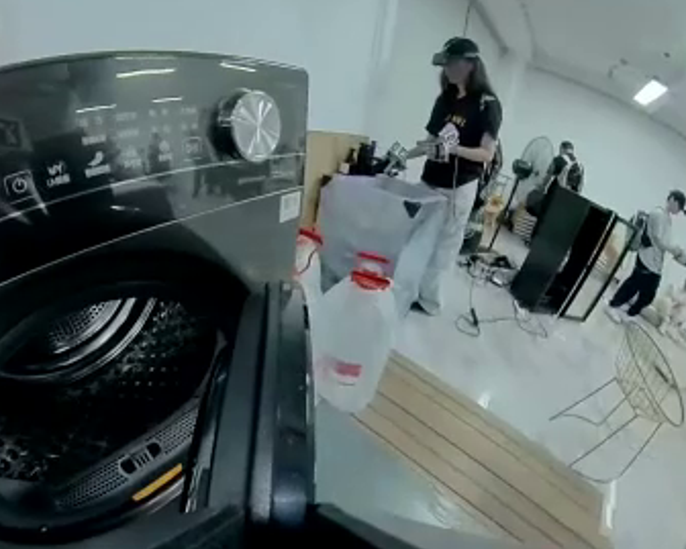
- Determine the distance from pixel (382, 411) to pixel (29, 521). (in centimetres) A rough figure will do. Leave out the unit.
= 109
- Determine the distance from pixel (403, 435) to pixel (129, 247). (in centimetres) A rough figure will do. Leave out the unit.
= 107
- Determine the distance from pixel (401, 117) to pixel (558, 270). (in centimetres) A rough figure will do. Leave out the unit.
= 181
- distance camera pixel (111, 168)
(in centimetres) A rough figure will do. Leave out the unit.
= 19
